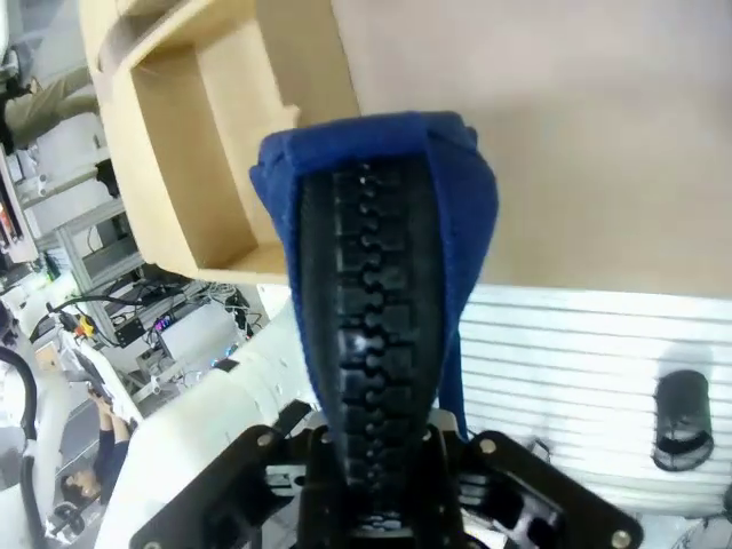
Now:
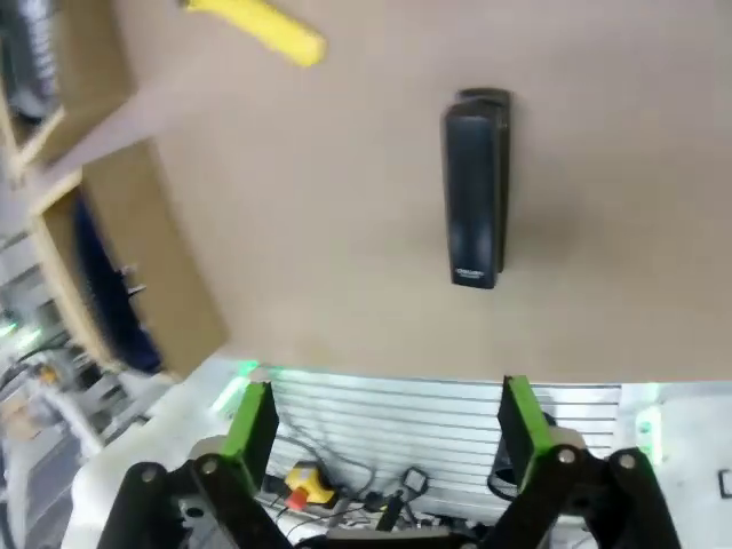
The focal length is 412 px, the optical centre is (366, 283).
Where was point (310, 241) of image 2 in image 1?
[579, 105]
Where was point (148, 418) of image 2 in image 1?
[236, 361]
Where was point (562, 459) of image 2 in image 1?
on the gripper
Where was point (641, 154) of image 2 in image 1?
out of view
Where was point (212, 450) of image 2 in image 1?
on the gripper
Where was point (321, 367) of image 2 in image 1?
[540, 281]
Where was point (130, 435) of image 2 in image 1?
[211, 382]
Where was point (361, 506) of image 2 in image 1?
hidden
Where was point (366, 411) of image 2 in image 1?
[505, 367]
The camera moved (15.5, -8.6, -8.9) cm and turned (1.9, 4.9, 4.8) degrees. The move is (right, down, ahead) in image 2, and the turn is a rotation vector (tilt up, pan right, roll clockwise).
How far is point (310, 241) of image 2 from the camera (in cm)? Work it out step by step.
In image 1: (579, 105)
Lens distortion: too large to triangulate
Estimated depth ~ 33.2 cm
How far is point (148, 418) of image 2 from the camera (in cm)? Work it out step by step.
In image 1: (236, 361)
Lens distortion: too large to triangulate
Estimated depth ~ 61.4 cm
